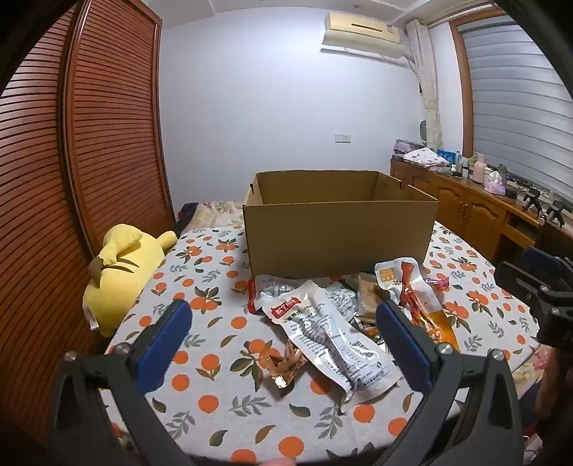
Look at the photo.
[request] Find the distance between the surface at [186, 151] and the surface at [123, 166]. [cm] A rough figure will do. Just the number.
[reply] 138
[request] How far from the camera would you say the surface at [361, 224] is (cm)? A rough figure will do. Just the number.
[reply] 30
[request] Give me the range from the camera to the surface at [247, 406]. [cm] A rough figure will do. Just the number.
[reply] 16
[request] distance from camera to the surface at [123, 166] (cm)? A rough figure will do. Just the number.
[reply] 76
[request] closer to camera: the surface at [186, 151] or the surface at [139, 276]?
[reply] surface at [139, 276]
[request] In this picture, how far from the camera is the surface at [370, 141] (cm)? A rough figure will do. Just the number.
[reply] 210
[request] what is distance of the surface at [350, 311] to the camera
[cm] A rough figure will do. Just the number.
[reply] 26
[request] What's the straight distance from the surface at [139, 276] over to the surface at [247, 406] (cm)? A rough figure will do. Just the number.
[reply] 47
